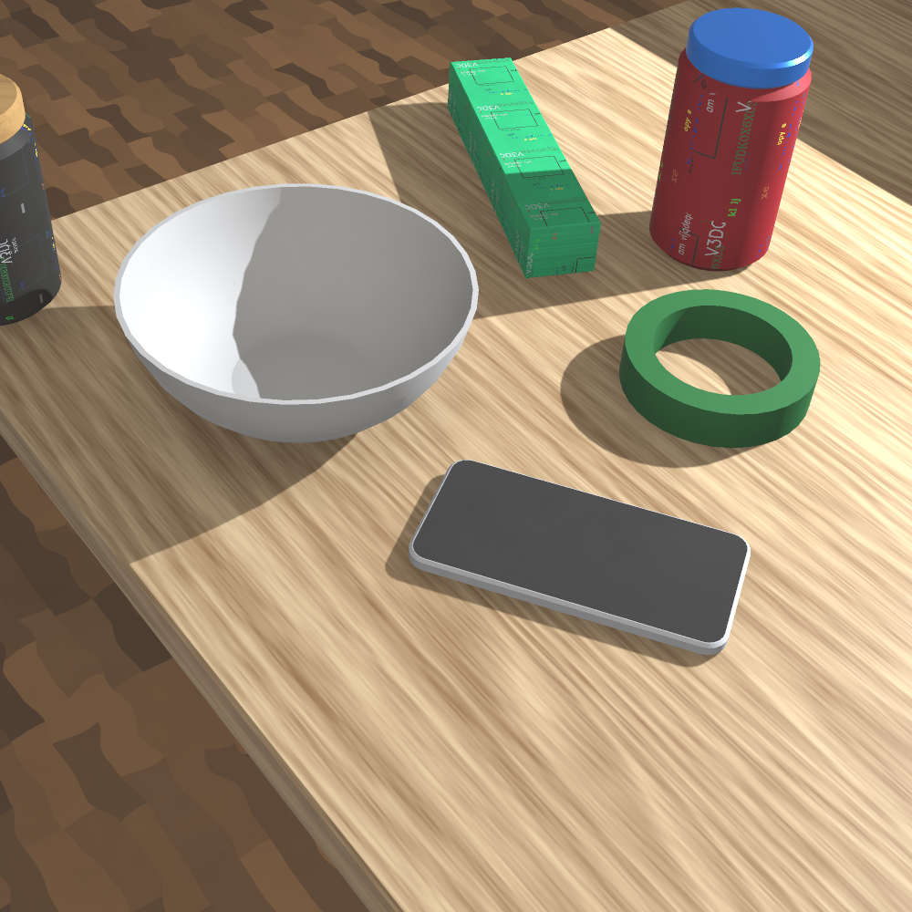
1. Between the box at (523, 169) and the phone at (584, 555), which is further from where the shot was taken?
the box
2. From where this photo was taken, how far away is the bowl at (296, 308)? Roughly is fine. Say it as you would aloud.
seven hundred seventy-three millimetres
3. How far away does the jar at (730, 137) sit from the point where this was shot? Roughly is fine. Say it as you would aloud.
seven hundred sixty-four millimetres
4. What depth would a depth sensor at the camera report for pixel (435, 504)? Roughly is fine. Say it as you would aloud.
six hundred seventy millimetres
5. How much farther away does pixel (760, 280) sit than pixel (610, 533)? Roughly is fine. Say it as you would aloud.
one hundred sixty-eight millimetres
